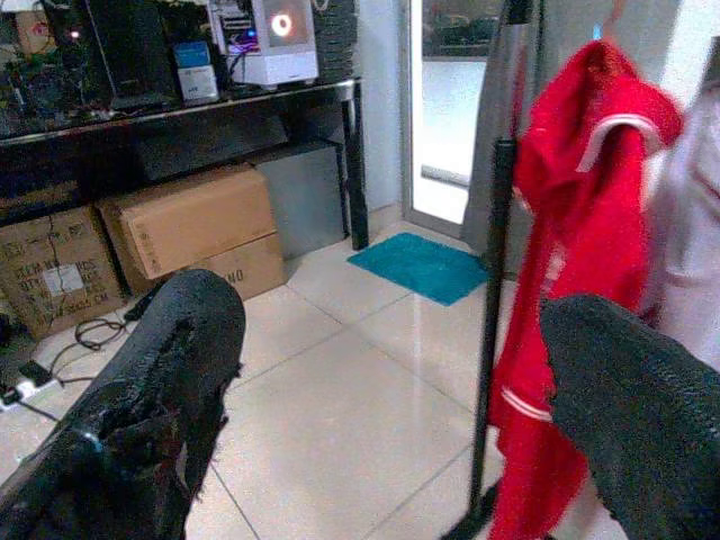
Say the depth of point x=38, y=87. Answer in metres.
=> 1.168 metres
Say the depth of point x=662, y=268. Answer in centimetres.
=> 42.4 centimetres
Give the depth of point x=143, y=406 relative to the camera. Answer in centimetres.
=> 6.2 centimetres
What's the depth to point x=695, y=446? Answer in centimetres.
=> 6.2 centimetres
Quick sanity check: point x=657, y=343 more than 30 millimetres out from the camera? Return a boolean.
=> true
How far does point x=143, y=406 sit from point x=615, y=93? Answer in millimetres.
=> 386 millimetres
